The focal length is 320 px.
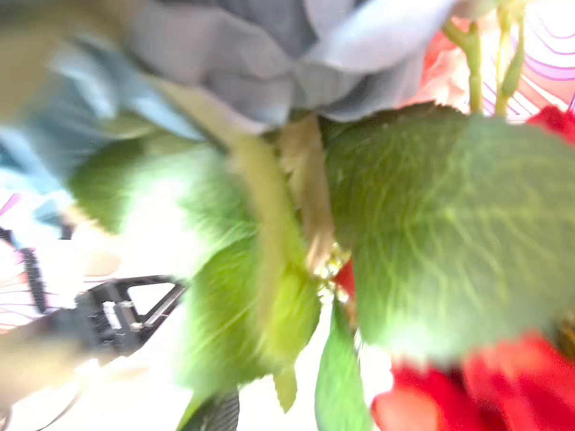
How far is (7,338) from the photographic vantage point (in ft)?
0.976

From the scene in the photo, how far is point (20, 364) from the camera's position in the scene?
0.298m

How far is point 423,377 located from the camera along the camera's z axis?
58 mm

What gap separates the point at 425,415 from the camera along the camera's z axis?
0.058 meters

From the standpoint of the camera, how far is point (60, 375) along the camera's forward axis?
0.312 m

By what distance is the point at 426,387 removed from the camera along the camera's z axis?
5.8 centimetres

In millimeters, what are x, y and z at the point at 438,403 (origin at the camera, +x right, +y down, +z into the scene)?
(29, 33, 57)

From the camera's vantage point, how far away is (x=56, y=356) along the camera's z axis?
0.309 m

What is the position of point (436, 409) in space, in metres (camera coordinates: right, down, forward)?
(0.028, 0.034, 0.057)

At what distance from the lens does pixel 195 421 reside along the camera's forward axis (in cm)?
7.5

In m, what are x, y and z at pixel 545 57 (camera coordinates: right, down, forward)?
(0.375, -0.215, 0.410)

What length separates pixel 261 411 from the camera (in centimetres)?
37.9
